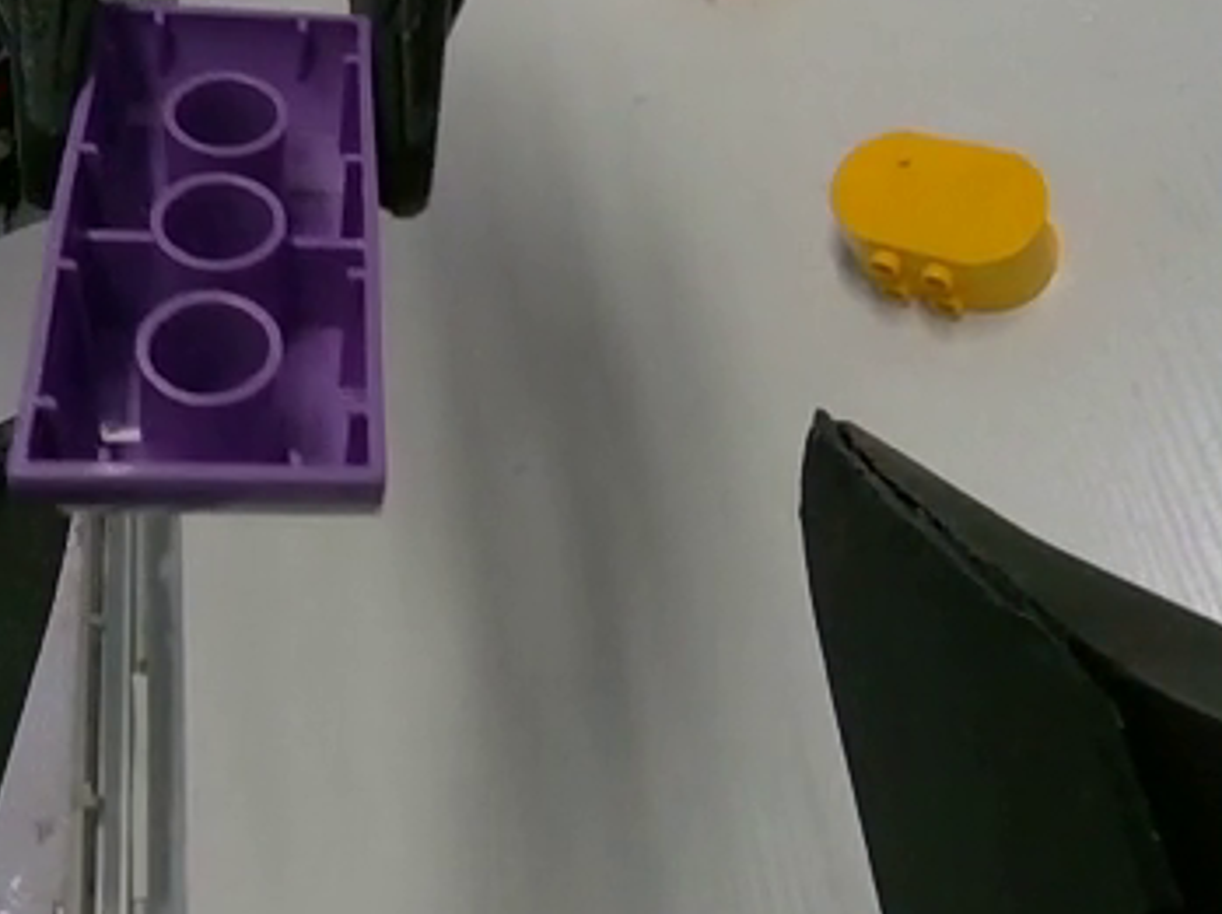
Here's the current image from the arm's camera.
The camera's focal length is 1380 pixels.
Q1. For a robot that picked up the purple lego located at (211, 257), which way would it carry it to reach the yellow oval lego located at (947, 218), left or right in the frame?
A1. right

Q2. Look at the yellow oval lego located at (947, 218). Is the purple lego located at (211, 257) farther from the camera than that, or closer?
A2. closer

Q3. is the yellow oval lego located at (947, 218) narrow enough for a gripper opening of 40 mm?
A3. no

